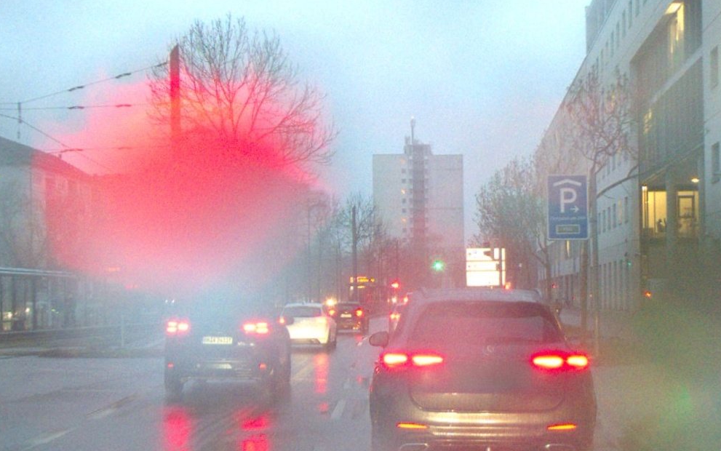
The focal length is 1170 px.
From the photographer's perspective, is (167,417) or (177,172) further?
(177,172)

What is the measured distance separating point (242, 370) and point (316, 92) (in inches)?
1143

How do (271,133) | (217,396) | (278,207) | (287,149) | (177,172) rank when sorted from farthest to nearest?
1. (278,207)
2. (271,133)
3. (287,149)
4. (177,172)
5. (217,396)

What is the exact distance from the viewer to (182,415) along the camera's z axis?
62.1ft

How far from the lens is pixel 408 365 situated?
8.74 meters

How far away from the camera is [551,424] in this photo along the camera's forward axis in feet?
28.3

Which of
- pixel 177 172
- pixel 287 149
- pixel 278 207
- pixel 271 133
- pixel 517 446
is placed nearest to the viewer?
pixel 517 446

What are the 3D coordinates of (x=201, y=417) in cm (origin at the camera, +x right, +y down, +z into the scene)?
(-253, 292, 1892)

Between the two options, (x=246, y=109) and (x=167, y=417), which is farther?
(x=246, y=109)

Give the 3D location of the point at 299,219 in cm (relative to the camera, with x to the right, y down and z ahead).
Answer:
(-303, -28, 5938)

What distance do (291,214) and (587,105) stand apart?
28855 mm

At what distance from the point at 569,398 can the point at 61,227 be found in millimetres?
54144

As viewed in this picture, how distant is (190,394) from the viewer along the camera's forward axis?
18.9 meters

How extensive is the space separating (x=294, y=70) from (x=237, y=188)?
4839mm

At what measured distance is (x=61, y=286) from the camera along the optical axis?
57.9m

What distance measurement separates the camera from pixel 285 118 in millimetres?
47100

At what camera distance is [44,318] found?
57665 millimetres

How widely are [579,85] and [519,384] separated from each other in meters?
24.7

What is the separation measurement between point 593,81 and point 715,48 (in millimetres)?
13220

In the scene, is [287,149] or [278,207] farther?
[278,207]

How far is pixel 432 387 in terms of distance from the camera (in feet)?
28.4

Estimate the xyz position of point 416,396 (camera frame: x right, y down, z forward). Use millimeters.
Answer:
(411, 1212, 8695)

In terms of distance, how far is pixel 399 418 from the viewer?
8.67 meters
